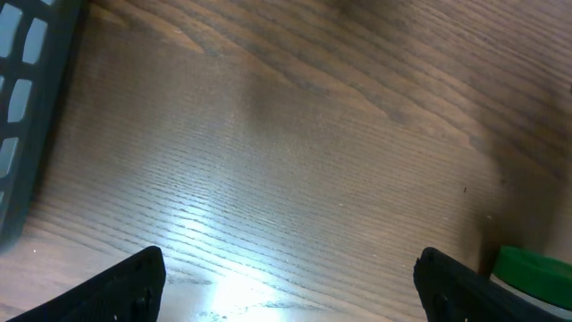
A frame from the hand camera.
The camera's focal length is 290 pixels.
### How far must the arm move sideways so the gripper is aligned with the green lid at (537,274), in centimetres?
Right: 19.4 cm

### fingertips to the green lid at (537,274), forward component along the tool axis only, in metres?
0.091 m

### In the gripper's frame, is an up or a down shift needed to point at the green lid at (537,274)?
Down

